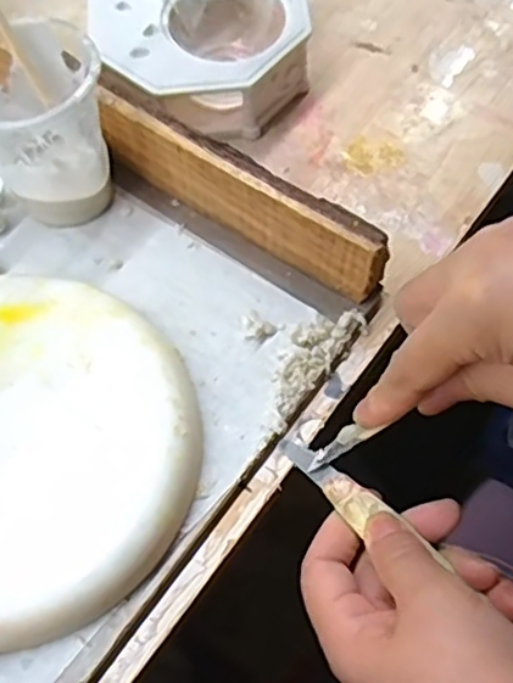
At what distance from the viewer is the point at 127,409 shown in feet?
0.97

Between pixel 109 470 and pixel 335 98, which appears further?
pixel 335 98

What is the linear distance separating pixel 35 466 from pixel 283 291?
0.459 feet

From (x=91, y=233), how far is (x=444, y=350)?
19.8 centimetres

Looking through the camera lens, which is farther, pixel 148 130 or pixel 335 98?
pixel 335 98

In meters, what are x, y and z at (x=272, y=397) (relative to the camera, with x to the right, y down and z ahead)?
(0.007, 0.025, 0.317)

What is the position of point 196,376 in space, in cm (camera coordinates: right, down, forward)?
(-2.7, 1.7, 32.6)

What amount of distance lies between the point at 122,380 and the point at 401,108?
22.8 centimetres

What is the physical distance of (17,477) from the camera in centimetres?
28.6

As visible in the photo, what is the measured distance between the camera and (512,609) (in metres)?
0.27

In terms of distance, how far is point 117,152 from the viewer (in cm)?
37.5

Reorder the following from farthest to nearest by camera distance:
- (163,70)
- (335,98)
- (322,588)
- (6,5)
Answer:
(6,5)
(335,98)
(163,70)
(322,588)

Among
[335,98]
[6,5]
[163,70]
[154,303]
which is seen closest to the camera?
[154,303]

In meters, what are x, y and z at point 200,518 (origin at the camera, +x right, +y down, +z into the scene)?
(-0.023, 0.074, 0.293)

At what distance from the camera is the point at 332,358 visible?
1.075 ft

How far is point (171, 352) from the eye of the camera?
317mm

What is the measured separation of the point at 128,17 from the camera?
1.314ft

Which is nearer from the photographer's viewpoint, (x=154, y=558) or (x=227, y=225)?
(x=154, y=558)

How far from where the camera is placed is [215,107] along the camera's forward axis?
1.350 feet

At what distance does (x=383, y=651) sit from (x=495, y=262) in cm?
13.7

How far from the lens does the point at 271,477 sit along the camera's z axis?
0.31 metres

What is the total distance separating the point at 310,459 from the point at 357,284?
0.08 metres

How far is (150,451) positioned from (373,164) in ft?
0.67
